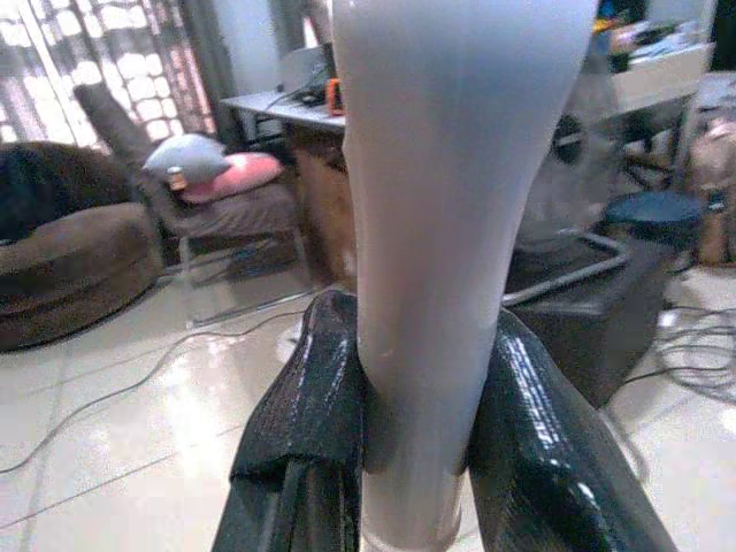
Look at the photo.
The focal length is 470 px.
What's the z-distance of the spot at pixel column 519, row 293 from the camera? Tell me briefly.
About 92.1 centimetres from the camera.
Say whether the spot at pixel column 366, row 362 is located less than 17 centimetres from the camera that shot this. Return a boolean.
True
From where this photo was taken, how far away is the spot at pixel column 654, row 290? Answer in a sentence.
It's about 102.4 centimetres away.
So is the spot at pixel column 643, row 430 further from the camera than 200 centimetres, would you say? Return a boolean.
False
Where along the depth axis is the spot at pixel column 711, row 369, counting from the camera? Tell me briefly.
Close to 105.3 centimetres.
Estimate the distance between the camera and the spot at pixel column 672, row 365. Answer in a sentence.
That's 108.2 centimetres.
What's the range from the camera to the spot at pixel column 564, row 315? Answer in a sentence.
I'd say 88.9 centimetres.
